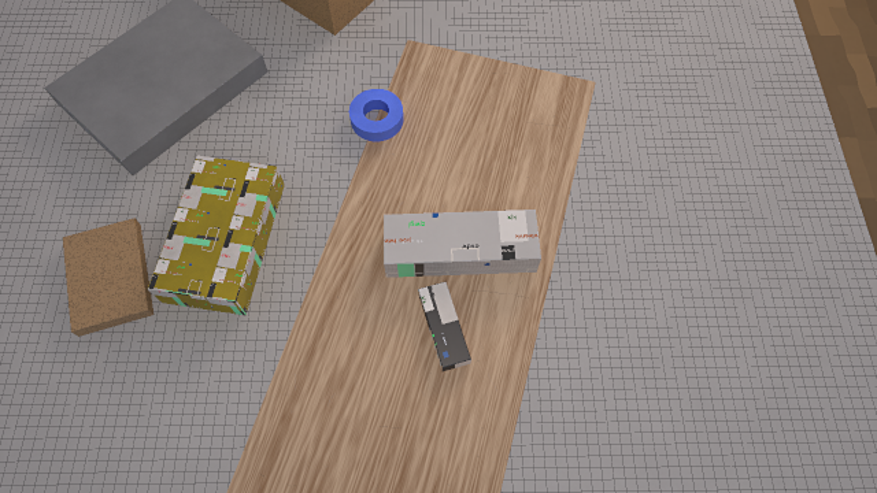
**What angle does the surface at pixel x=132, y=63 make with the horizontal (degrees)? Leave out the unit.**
0

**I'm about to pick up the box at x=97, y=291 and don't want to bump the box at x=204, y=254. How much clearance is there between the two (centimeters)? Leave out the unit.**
1.0

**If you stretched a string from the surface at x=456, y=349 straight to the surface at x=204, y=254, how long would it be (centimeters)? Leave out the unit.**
28.4

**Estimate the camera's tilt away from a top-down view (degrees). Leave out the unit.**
25

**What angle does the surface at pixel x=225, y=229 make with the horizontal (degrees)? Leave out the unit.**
0

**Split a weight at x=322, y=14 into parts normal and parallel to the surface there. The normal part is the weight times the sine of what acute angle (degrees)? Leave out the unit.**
0

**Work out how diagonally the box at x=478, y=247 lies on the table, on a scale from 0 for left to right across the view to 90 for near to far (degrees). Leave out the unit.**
2

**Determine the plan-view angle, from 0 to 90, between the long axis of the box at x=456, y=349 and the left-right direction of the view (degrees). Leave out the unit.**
73

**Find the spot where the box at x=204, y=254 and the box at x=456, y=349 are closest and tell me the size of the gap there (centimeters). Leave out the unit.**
18.0

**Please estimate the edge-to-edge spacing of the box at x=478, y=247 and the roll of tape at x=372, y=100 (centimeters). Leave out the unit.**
12.2

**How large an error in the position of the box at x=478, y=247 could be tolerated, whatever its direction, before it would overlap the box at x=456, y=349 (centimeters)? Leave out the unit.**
1.3

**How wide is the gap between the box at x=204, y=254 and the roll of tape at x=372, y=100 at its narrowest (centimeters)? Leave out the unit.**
10.9

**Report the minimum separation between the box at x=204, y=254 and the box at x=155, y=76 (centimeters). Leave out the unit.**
6.4

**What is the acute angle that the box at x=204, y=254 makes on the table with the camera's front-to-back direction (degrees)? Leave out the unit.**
8

